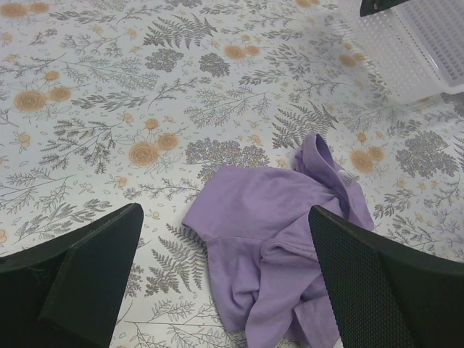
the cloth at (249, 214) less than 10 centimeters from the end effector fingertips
No
